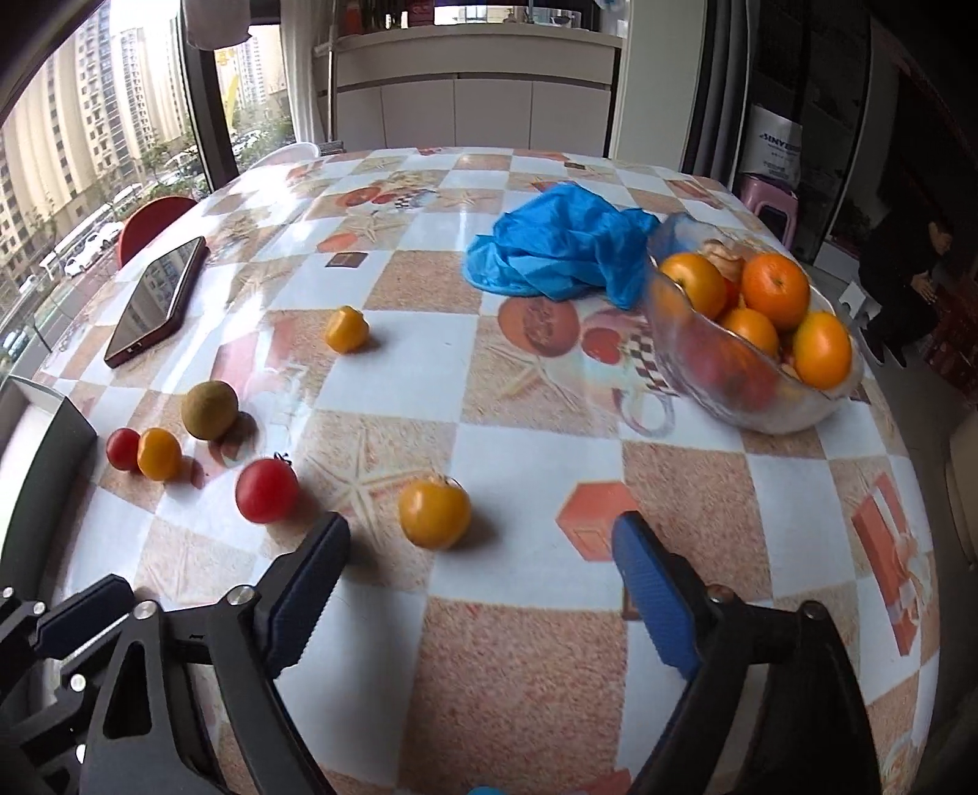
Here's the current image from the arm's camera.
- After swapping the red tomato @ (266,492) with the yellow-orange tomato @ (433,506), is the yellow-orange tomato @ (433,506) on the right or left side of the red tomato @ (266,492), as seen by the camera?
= left
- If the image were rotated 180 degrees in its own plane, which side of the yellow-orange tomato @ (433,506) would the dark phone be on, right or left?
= right
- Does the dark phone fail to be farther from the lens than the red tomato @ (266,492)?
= no
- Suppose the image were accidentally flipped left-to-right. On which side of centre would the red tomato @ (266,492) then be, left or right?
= right
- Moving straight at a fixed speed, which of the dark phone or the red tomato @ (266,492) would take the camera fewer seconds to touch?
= the red tomato
